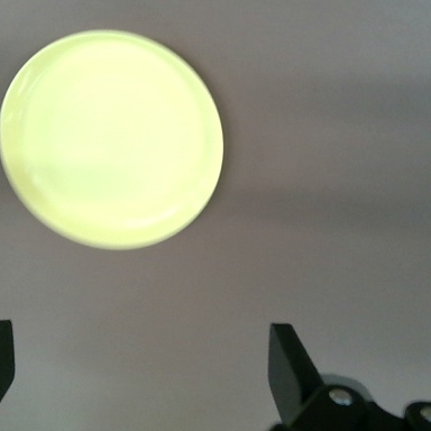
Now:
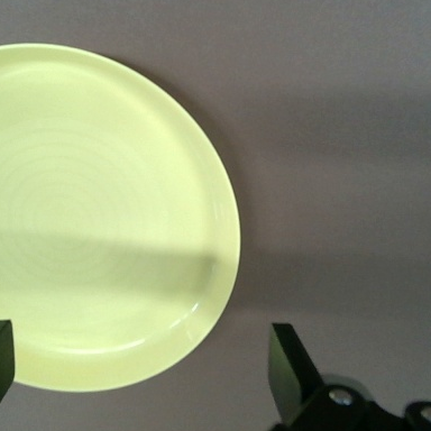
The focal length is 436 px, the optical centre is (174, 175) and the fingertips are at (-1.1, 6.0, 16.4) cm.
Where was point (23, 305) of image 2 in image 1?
[86, 199]
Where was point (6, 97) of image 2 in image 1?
[84, 64]
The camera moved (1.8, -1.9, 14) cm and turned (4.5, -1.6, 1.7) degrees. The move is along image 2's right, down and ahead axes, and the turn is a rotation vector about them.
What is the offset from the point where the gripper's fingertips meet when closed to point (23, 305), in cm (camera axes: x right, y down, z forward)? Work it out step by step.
In image 1: (86, 199)
Lens distortion: small
Without the rotation = (86, 199) rotated by (-4.5, 1.6, -1.7) degrees = (99, 236)
Disparity in x = 99 − 23 = 76 px
Pixels from centre = 99 − 174 = -75 px
Depth = (focal length × move right − pixels from centre × move ahead) ÷ disparity = (436 × 1.8 − (-75) × 14) ÷ 76 = (784.8 − (-1050)) ÷ 76 = 1834.8 ÷ 76 = 24.1 cm
Right of the camera = (x − centre x) × depth ÷ focal length = (23 − 174) × 24.1 ÷ 436 = -8.3 cm
Down from the camera = (y − centre y) × depth ÷ focal length = (305 − 175) × 24.1 ÷ 436 = 7.2 cm
Offset = (right, down, depth) − fingertips = (-8.3, 7.2, 24.1) − (-1.1, 6.0, 16.4) = (-7.2, 1.2, 7.7) cm
Between the fingers? no
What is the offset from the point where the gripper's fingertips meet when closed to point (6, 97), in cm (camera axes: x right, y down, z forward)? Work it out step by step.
In image 1: (84, 64)
Lens distortion: small
Without the rotation = (84, 64) rotated by (-4.5, 1.6, -1.7) degrees = (95, 103)
Disparity in x = 95 − 6 = 89 px
Pixels from centre = 95 − 174 = -79 px
Depth = (focal length × move right − pixels from centre × move ahead) ÷ disparity = (436 × 1.8 − (-79) × 14) ÷ 89 = (784.8 − (-1106)) ÷ 89 = 1890.8 ÷ 89 = 21.2 cm
Right of the camera = (x − centre x) × depth ÷ focal length = (6 − 174) × 21.2 ÷ 436 = -8.2 cm
Down from the camera = (y − centre y) × depth ÷ focal length = (97 − 175) × 21.2 ÷ 436 = -3.8 cm
Offset = (right, down, depth) − fingertips = (-8.2, -3.8, 21.2) − (-1.1, 6.0, 16.4) = (-7.1, -9.8, 4.8) cm
Between the fingers? no
